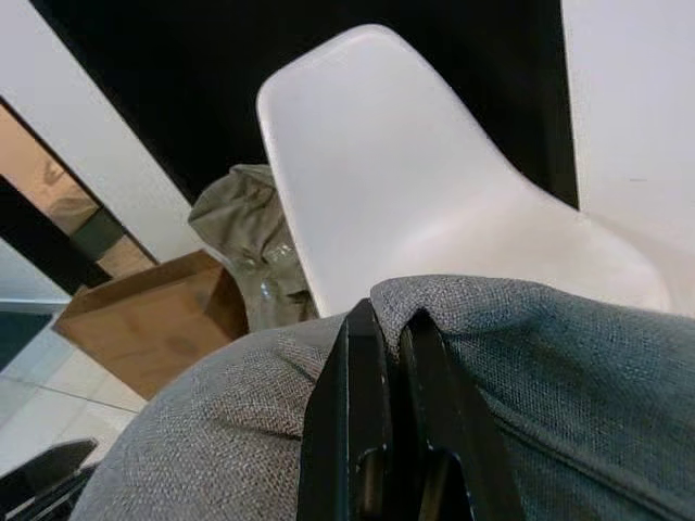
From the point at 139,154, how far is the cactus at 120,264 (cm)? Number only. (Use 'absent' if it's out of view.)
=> absent
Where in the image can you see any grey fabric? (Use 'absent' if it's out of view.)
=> 217,445
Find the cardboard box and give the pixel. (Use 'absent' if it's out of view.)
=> 152,327
